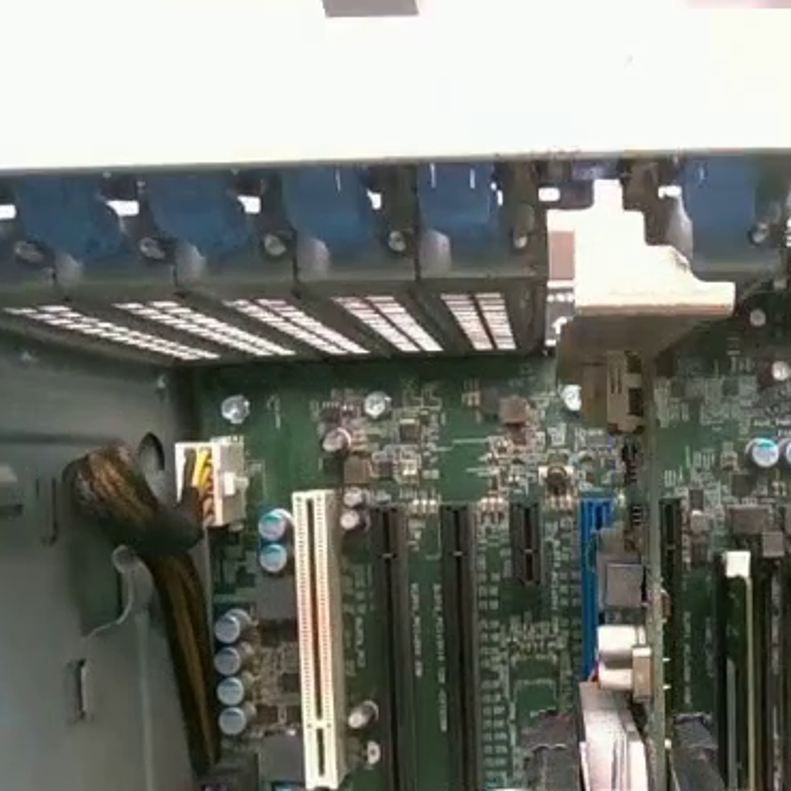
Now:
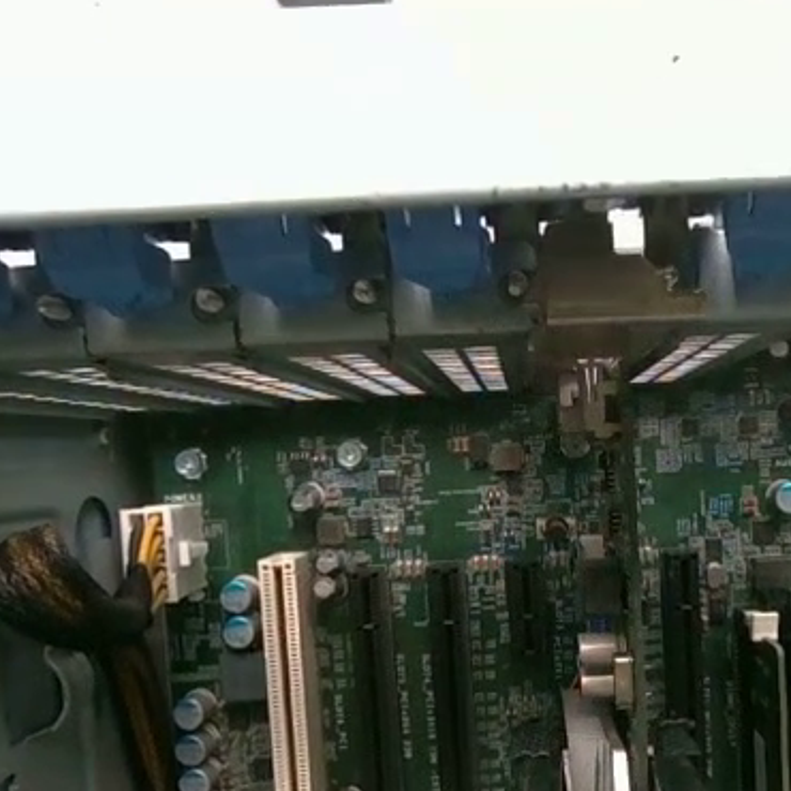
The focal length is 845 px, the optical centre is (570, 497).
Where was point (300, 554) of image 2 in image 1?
[329, 491]
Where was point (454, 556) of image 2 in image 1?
[464, 498]
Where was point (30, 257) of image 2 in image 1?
[135, 207]
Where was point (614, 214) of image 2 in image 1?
[598, 184]
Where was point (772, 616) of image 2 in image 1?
[744, 555]
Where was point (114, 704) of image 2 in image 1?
[163, 615]
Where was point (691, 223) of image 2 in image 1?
[661, 192]
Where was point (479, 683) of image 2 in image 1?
[484, 611]
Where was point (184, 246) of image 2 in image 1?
[256, 201]
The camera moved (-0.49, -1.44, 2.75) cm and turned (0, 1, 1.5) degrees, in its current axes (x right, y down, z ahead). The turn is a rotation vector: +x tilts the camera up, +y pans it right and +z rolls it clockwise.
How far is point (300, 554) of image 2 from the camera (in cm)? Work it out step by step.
Same point in image 1: (329, 491)
Lens distortion: small
Corrected for the turn = (329, 491) rotated by (0, -1, -1.5) degrees = (313, 498)
Disparity in y = 498 - 554 = -56 px
Pixels from centre = 498 - 497 = 1 px
Depth = (focal length * move down - pixels from centre * move ahead) / disparity = (845 * (-1.44) - 1 * 2.75) / (-56) = (-1216.8 - 2.75) / (-56) = -1219.55 / (-56) = 21.8 cm
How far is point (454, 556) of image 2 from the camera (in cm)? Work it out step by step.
Same point in image 1: (464, 498)
Lens distortion: small
Corrected for the turn = (464, 498) rotated by (0, -1, -1.5) degrees = (449, 501)
Disparity in y = 501 - 556 = -55 px
Pixels from centre = 501 - 497 = 4 px
Depth = (focal length * move down - pixels from centre * move ahead) / disparity = (845 * (-1.44) - 4 * 2.75) / (-55) = (-1216.8 - 11) / (-55) = -1227.8 / (-55) = 22.3 cm
